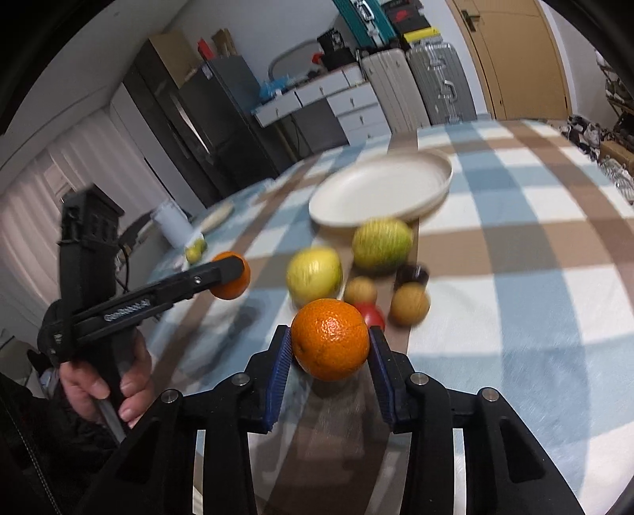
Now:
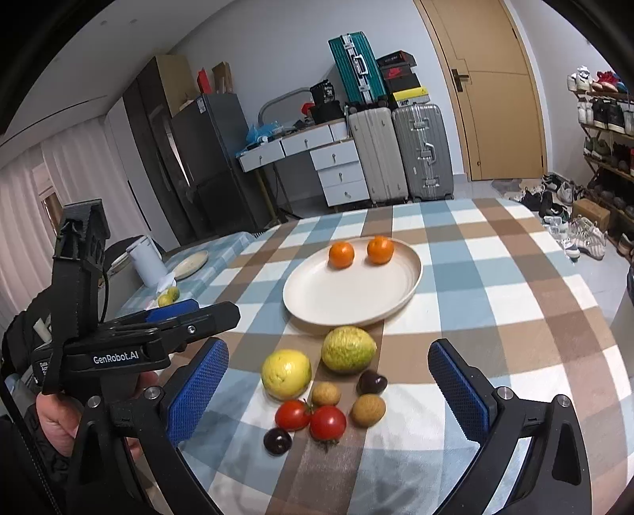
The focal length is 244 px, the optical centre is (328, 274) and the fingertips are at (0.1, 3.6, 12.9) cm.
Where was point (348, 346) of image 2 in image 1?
[382, 232]
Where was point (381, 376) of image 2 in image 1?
[421, 269]
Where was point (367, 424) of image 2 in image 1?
[410, 321]
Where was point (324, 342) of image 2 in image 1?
[355, 236]
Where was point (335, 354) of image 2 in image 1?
[367, 245]
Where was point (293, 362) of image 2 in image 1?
[320, 259]
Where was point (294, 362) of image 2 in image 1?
[322, 259]
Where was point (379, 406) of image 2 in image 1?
[422, 299]
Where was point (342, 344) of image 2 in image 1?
[374, 231]
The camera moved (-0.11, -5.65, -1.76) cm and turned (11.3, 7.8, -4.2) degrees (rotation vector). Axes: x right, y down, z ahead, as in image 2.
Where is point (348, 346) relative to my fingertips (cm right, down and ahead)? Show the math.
Same point in image 1: (382, 232)
Lens distortion: small
With the camera's turn undone = (382, 232) rotated by (-11.3, -7.8, 4.2) degrees = (349, 284)
Disparity in y = 284 - 346 = -62 px
Pixels from centre = 284 - 274 = 10 px
Depth = (focal length * move down - pixels from centre * move ahead) / disparity = (244 * (-5.65) - 10 * (-1.76)) / (-62) = (-1378.6 - (-17.6)) / (-62) = -1361 / (-62) = 22.0 cm
Right of the camera: about 1.9 cm
Down from the camera: about 6.7 cm
Offset = (right, down, depth) - fingertips = (1.9, 6.7, 22.0) - (0.1, 3.6, 12.9) = (1.8, 3.1, 9.1) cm
Is that point where the fingertips would close? no
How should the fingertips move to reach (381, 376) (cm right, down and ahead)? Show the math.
Same point in image 1: (421, 269)
Lens distortion: too large to triangulate
Depth by eye: about 19.7 cm
Right of the camera: about 4.7 cm
Down from the camera: about 9.0 cm
Offset = (right, down, depth) - fingertips = (4.7, 9.0, 19.7) - (0.1, 3.6, 12.9) = (4.6, 5.4, 6.8) cm
Is that point where the fingertips would close? no
